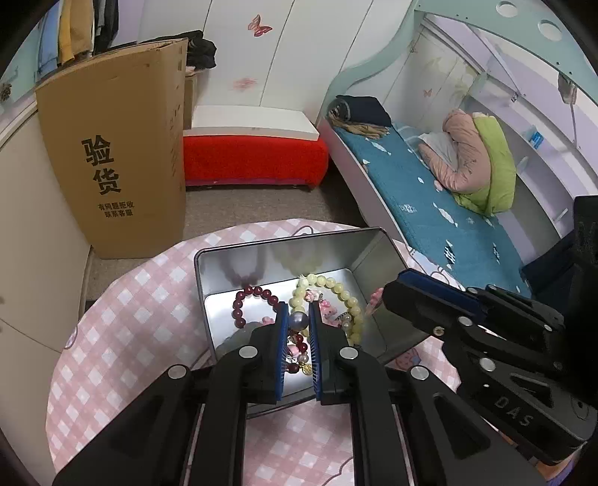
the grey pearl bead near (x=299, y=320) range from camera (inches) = 5
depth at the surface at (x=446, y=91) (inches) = 47
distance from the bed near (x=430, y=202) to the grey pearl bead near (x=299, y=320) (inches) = 43
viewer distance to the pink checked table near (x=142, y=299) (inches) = 6
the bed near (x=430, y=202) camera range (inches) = 39
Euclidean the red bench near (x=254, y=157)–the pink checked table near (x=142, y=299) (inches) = 41
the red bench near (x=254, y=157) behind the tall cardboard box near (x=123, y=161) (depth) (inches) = 22
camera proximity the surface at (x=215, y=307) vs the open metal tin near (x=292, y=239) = open metal tin near (x=292, y=239)
